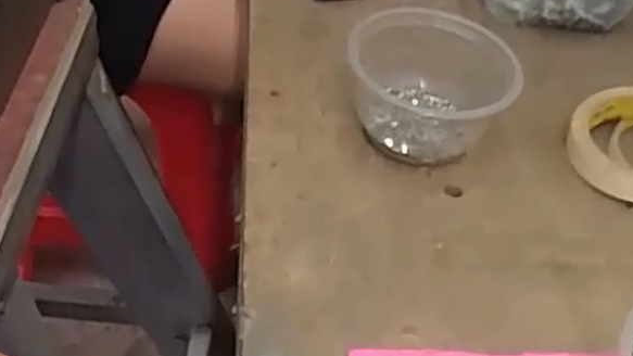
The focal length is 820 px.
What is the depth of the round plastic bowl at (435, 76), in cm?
56.7
